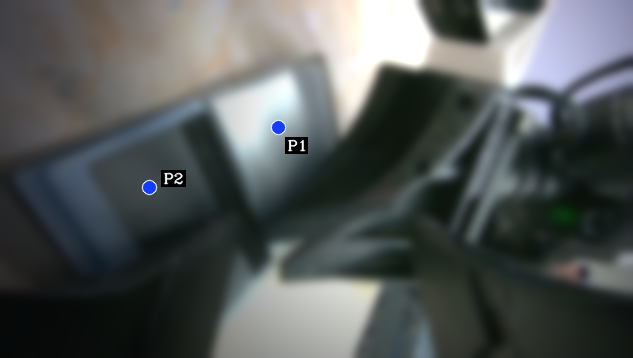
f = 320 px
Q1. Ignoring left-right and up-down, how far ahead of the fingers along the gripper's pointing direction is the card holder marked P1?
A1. The card holder marked P1: 5.7 centimetres.

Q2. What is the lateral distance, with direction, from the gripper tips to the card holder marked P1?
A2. 2.4 centimetres to the left, roughly.

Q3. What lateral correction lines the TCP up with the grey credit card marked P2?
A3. It's 6.8 centimetres to the left.

